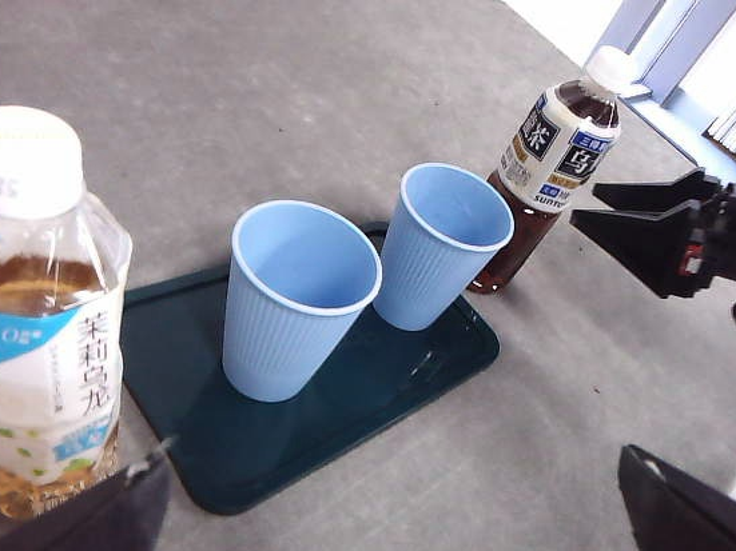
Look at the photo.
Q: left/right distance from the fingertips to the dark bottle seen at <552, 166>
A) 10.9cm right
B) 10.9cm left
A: A)
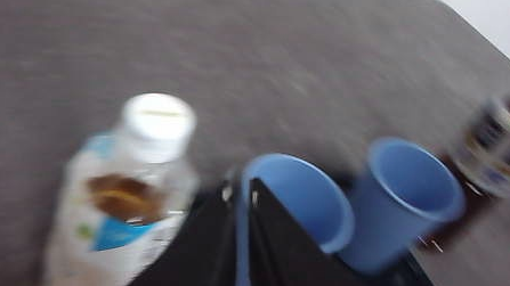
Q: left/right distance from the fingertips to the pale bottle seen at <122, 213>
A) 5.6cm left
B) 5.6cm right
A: A)
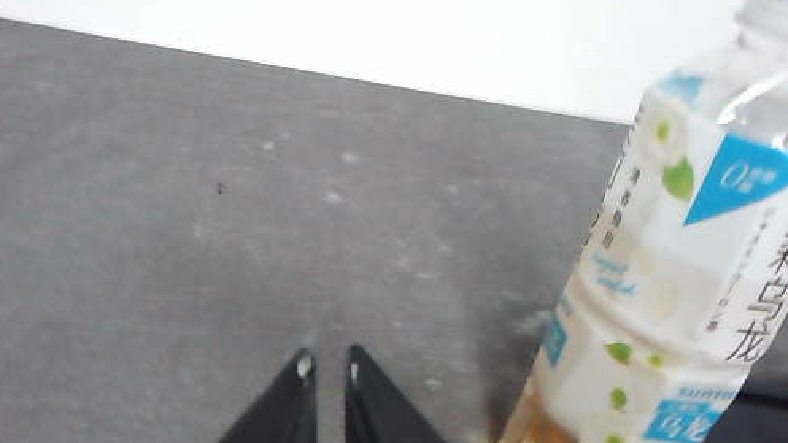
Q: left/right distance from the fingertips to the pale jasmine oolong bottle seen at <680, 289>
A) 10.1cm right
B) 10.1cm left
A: A)
